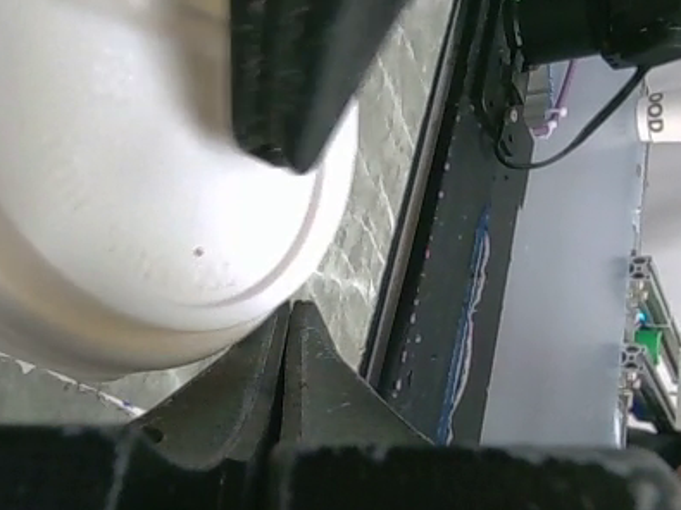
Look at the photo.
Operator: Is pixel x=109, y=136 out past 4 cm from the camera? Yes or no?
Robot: Yes.
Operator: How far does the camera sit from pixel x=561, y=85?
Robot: 61.4 cm.
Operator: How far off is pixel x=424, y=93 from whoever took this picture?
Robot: 40.7 cm.
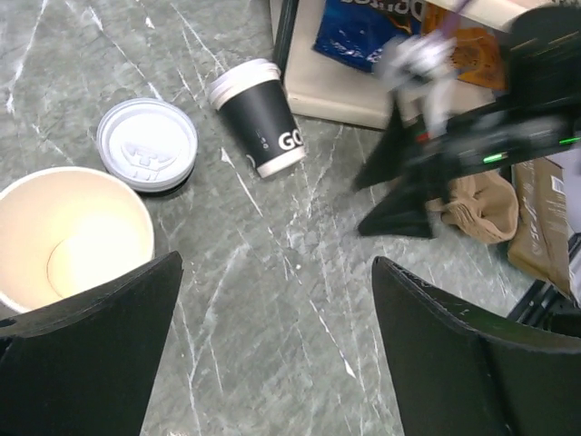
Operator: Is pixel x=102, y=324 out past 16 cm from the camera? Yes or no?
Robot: No.
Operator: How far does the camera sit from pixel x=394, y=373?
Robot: 11.8 cm.
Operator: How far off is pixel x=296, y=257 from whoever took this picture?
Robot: 44.3 cm.
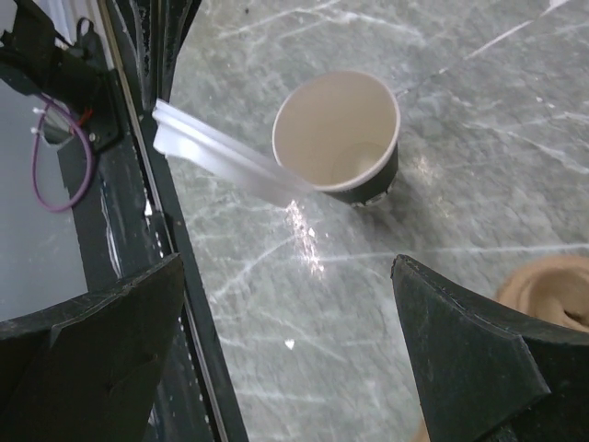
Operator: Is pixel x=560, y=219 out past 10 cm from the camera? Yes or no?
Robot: Yes.
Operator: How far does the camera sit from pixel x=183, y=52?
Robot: 46.6 cm.
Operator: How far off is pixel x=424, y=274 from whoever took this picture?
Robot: 11.8 cm.
